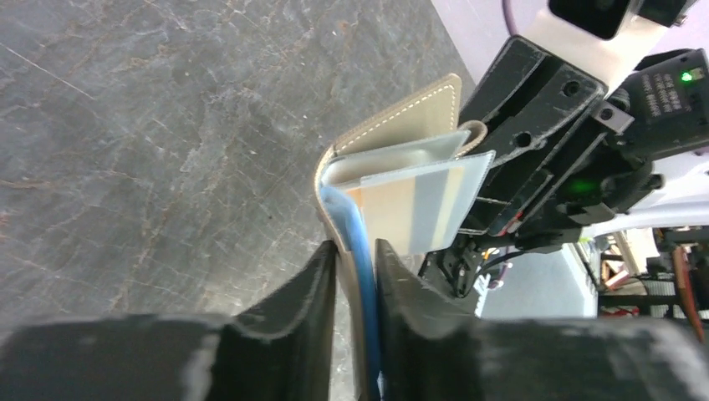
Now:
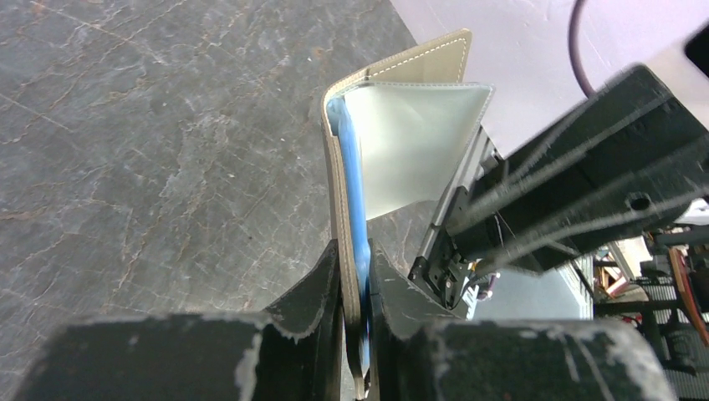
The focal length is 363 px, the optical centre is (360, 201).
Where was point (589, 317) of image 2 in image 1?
[593, 310]
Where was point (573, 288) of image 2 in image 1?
[580, 281]
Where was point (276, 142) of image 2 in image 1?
[298, 119]
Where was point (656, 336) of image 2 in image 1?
hidden
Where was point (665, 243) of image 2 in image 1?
[674, 240]
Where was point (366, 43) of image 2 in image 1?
[391, 19]
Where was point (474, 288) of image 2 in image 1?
[485, 277]
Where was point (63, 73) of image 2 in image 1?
[83, 35]
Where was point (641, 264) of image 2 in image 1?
[648, 260]
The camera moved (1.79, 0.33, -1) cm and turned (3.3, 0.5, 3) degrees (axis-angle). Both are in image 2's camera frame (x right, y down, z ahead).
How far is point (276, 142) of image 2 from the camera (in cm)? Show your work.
Same point in image 1: (298, 119)
Lens distortion: small
Corrected for the turn = (298, 119) rotated by (-3.3, -0.5, -3) degrees = (292, 144)
Disparity in x = 292 − 276 = 16 px
Pixels from centre = 292 − 360 = -68 px
Depth = (focal length × move right − pixels from centre × move ahead) ÷ disparity = (363 × 1.79 − (-68) × (-1)) ÷ 16 = (649.77 − 68) ÷ 16 = 581.77 ÷ 16 = 36.4 cm
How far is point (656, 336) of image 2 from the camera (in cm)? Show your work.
Same point in image 1: hidden, so can't triangulate
Estimated depth ≈ 303.4 cm
